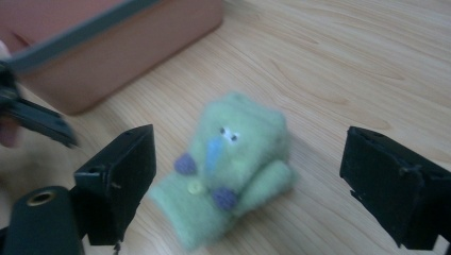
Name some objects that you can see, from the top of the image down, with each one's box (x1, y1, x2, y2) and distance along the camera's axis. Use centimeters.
1. pink plastic bin: [0, 0, 222, 115]; 21.7 cm
2. green plush toy: [150, 92, 296, 250]; 16.2 cm

